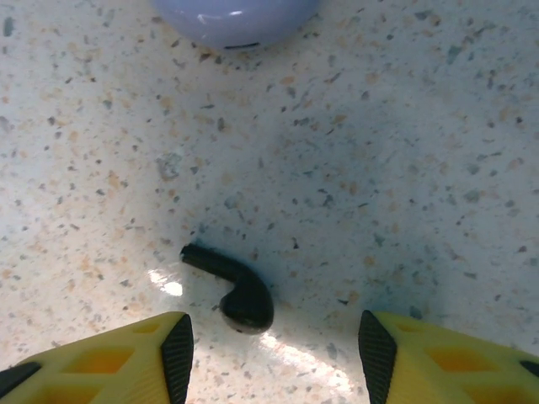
1. Please state the horizontal and vertical adjustment that aligns the gripper's axis with the black earbud at (246, 307). Answer in a sentence.
Aligning the claw with the black earbud at (246, 307) in the end effector's frame takes 0.8 centimeters to the left and 0.7 centimeters up.
2. Is it an upward or downward move in the gripper's image to point at the pale lavender rounded case at (220, 24)? Answer in a sentence.
For the jaws to point directly at the pale lavender rounded case at (220, 24), the camera frame direction is up.
3. Robot, how far forward along the tool axis is the pale lavender rounded case at (220, 24) from your fingertips? Answer in a sentence.
Measured along the approach axis, the fingertips are short of the pale lavender rounded case at (220, 24) by 1.4 centimeters.
4. Say whether the arm needs to shift left or right to align with the pale lavender rounded case at (220, 24). Answer in a sentence.
In this image, the pale lavender rounded case at (220, 24) sits on the gripper's left.
